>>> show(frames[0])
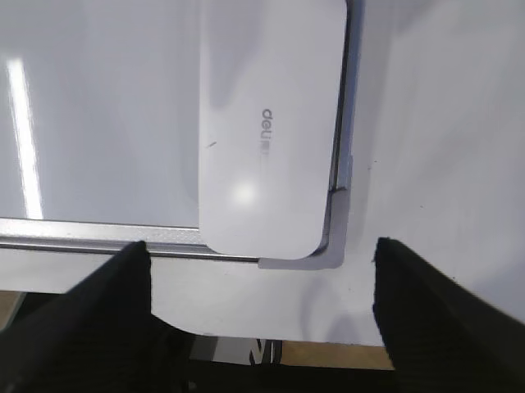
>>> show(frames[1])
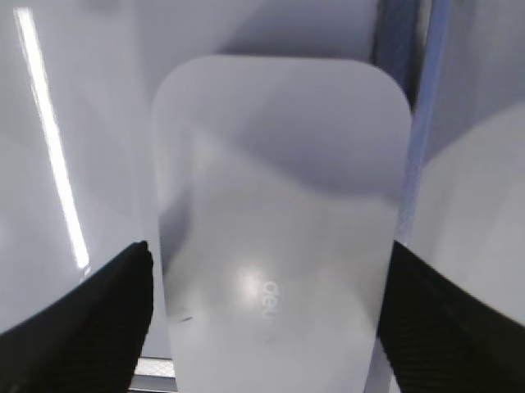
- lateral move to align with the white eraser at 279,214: 5 millimeters right
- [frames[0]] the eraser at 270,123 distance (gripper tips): 79 millimeters
